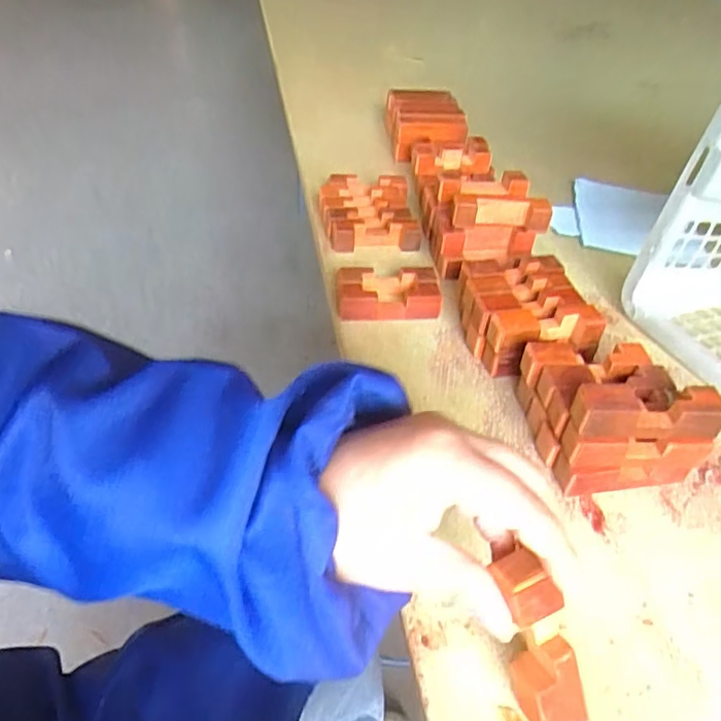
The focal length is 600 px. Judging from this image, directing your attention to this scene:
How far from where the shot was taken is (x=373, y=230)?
0.534 metres

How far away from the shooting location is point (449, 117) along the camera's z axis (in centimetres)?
64.3

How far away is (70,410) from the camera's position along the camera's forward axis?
0.236 m

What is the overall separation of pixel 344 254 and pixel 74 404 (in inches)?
12.37

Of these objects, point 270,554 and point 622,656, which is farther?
point 622,656

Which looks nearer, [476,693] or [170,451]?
[170,451]

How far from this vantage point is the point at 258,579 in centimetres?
23.5

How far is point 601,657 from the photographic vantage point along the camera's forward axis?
0.278m

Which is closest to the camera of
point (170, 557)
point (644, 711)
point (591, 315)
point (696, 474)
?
point (170, 557)

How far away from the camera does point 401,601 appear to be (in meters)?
0.252

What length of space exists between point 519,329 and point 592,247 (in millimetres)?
205

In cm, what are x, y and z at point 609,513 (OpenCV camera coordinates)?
(14.1, 8.6, 33.8)

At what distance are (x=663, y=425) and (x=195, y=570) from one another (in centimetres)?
24.7

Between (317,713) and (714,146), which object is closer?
(714,146)

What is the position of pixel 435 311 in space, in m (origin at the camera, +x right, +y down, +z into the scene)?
(0.057, -0.037, 0.456)

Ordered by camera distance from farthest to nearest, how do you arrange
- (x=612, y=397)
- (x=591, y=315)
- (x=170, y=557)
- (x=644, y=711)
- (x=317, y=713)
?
(x=317, y=713), (x=591, y=315), (x=612, y=397), (x=644, y=711), (x=170, y=557)

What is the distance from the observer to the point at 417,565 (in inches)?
8.78

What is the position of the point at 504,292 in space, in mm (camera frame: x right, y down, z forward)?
(100, -48, 418)

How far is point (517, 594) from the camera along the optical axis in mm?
220

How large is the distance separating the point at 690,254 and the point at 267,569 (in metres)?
0.397

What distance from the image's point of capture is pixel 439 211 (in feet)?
1.636

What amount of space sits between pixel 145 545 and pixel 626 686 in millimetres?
221

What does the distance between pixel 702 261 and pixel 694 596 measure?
0.887 feet
